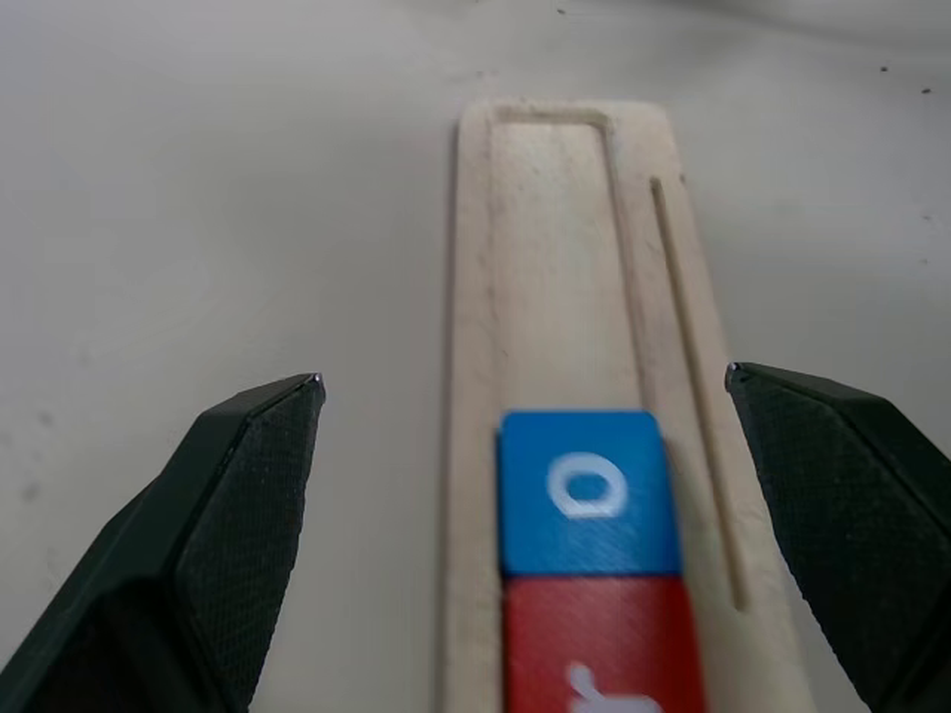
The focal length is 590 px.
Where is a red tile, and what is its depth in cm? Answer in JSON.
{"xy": [602, 642], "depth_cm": 9.5}
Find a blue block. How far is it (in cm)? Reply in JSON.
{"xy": [586, 508], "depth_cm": 10.6}
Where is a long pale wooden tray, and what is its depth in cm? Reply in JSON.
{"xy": [583, 296], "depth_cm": 13.7}
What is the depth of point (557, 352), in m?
0.129
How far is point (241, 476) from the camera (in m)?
0.070
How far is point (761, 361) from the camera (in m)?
0.129
